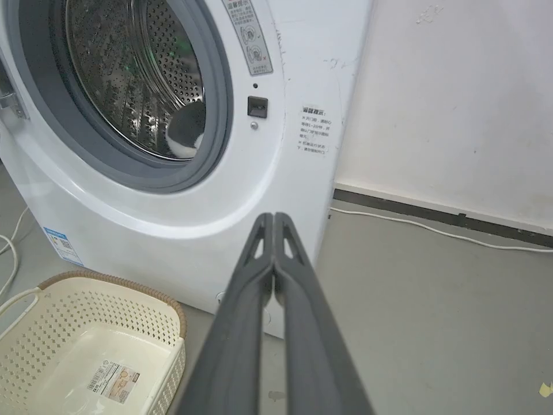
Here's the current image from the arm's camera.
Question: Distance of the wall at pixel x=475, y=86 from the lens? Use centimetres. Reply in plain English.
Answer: The wall at pixel x=475, y=86 sits 66.1 cm from the camera.

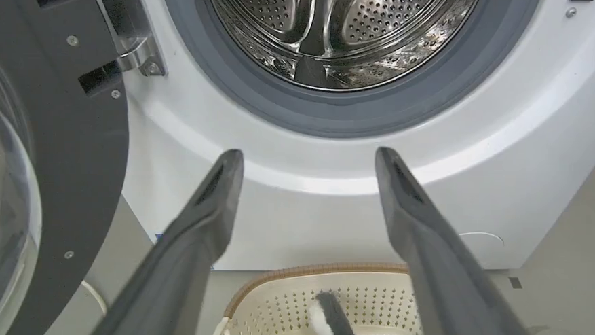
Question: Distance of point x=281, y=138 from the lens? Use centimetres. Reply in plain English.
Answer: Point x=281, y=138 sits 40.5 cm from the camera.

